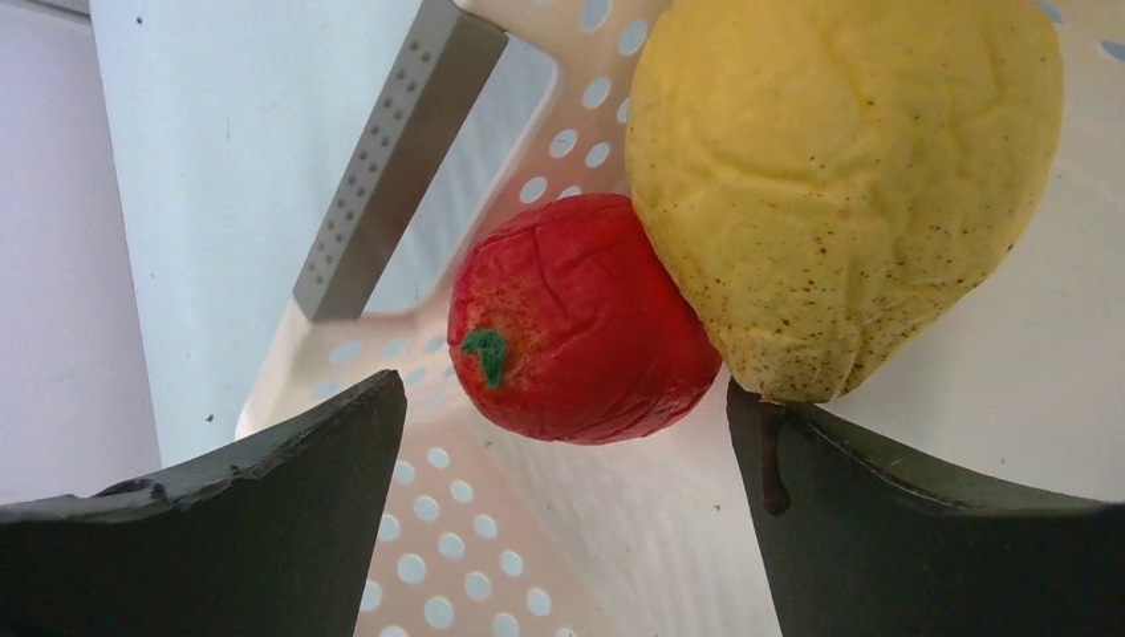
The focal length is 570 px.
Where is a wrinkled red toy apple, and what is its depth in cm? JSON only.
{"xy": [571, 325], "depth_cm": 11.6}
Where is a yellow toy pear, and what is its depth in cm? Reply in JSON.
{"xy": [849, 186], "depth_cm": 7.8}
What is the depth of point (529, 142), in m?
0.14
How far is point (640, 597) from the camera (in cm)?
18.2
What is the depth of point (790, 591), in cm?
10.9
